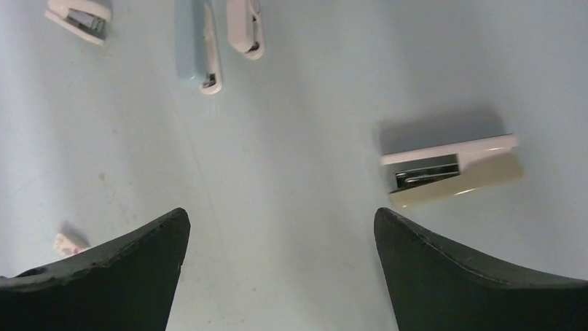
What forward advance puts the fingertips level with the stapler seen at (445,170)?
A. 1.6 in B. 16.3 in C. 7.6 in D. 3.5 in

D.

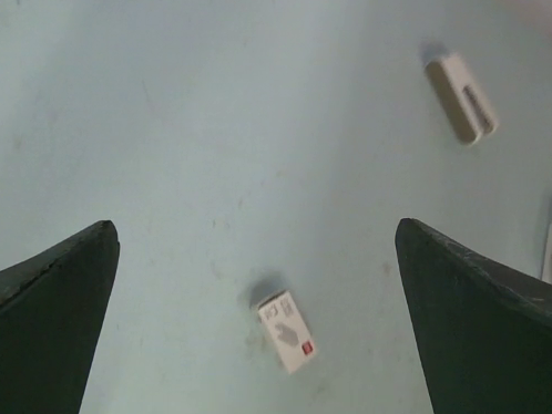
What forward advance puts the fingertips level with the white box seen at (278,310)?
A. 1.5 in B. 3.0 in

B.

